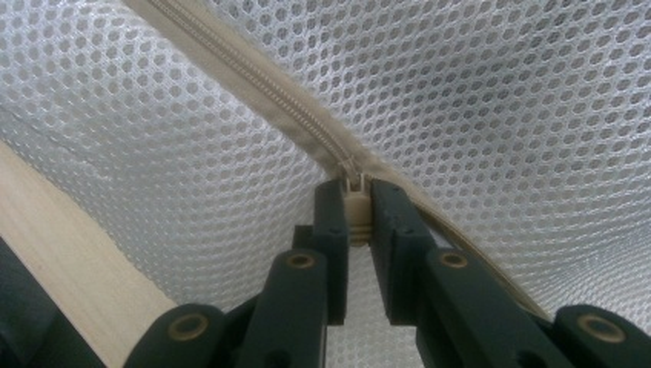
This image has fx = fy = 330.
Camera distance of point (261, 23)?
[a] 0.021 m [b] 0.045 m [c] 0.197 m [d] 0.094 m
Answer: d
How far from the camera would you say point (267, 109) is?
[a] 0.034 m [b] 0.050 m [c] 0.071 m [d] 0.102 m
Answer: d
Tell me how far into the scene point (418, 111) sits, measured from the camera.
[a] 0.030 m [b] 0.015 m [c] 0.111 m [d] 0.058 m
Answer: c
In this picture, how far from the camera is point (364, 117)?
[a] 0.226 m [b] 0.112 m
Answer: b
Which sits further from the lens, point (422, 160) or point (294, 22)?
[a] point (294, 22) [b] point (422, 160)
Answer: b
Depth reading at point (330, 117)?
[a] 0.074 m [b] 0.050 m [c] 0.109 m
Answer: c
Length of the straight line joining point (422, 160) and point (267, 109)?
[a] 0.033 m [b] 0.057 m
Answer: b
